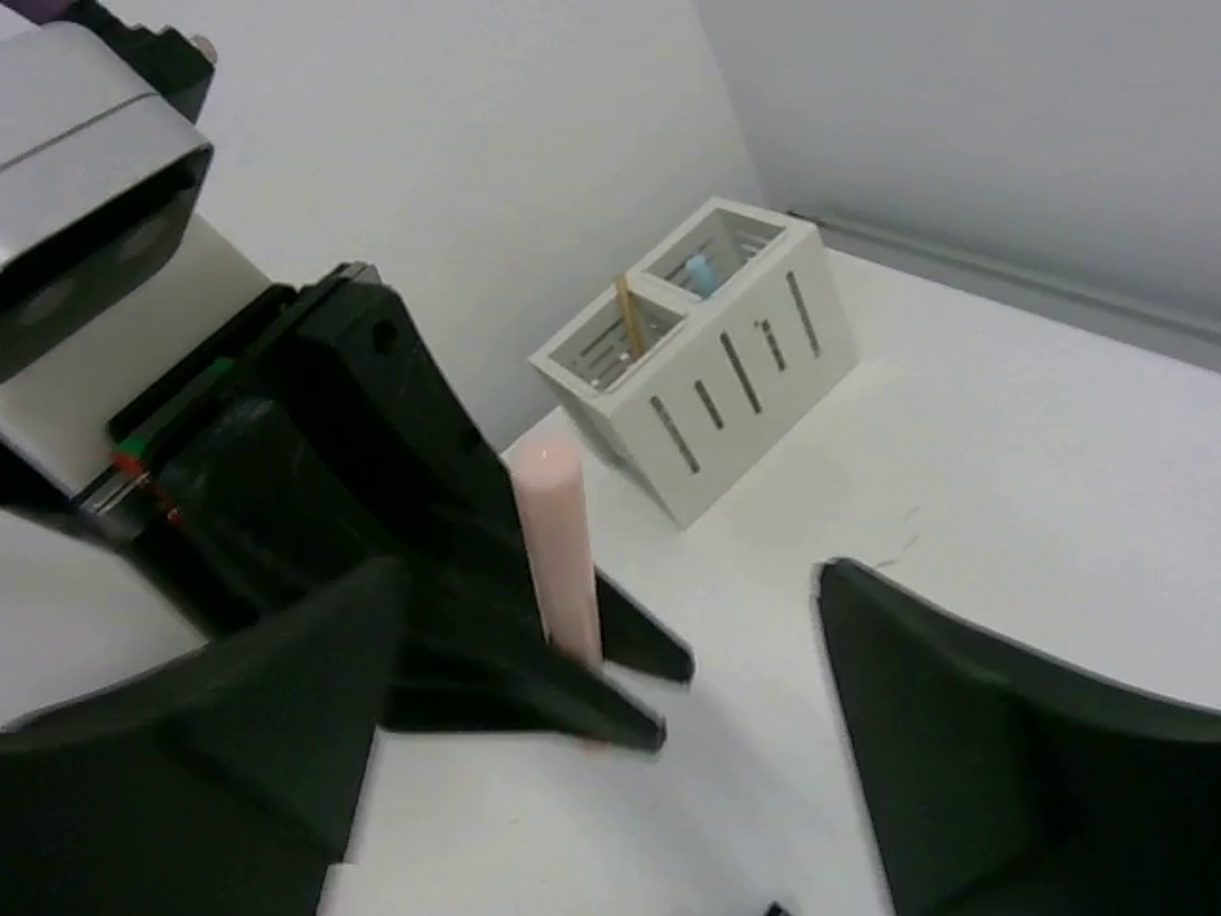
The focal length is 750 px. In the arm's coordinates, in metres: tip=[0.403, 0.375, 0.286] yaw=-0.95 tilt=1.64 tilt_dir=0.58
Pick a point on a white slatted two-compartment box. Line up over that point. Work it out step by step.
White slatted two-compartment box: at (697, 363)
Spot straight below the gripper: (610, 576)
Gap right in the picture: about -0.025 m (measured parallel to the ground, though from here the point appears right of the landing spot)
Gap up in the picture: about 0.298 m
Picture right, in the arm's axes = (cos(yaw), sin(yaw)) = (cos(-0.95), sin(-0.95)) = (0.582, -0.813)
Picture up, in the arm's axes = (-sin(yaw), cos(yaw)) = (0.813, 0.582)
Move = gap right * picture right + gap up * picture up = -0.025 * (0.582, -0.813) + 0.298 * (0.813, 0.582) = (0.228, 0.194) m
New position = tip + move = (0.403, 0.375) + (0.228, 0.194) = (0.631, 0.569) m
Length of the move = sqrt(0.228^2 + 0.194^2) = 0.299 m
Lined up before the move (within 0.02 m)? 0.299 >= 0.02, so no
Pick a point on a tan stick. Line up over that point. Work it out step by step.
Tan stick: at (628, 317)
Spot straight below the gripper: (610, 576)
Gap right in the picture: about -0.068 m (measured parallel to the ground, though from here the point appears right of the landing spot)
Gap up in the picture: about 0.366 m
Picture right, in the arm's axes = (cos(yaw), sin(yaw)) = (cos(-0.95), sin(-0.95)) = (0.582, -0.813)
Picture up, in the arm's axes = (-sin(yaw), cos(yaw)) = (0.813, 0.582)
Move = gap right * picture right + gap up * picture up = -0.068 * (0.582, -0.813) + 0.366 * (0.813, 0.582) = (0.258, 0.268) m
New position = tip + move = (0.403, 0.375) + (0.258, 0.268) = (0.661, 0.643) m
Length of the move = sqrt(0.258^2 + 0.268^2) = 0.372 m
Lined up before the move (within 0.02 m)? 0.372 >= 0.02, so no
